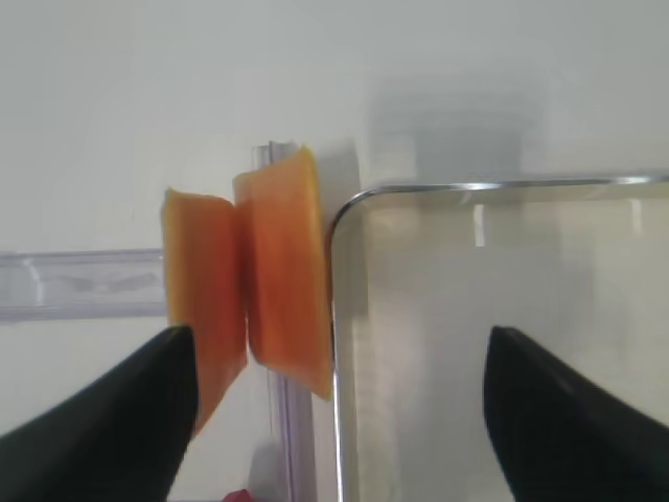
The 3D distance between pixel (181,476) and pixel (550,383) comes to twenty-four centimetres.
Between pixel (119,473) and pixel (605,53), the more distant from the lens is pixel (605,53).
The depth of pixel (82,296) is twenty-seven centimetres.
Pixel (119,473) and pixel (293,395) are nineteen centimetres apart.
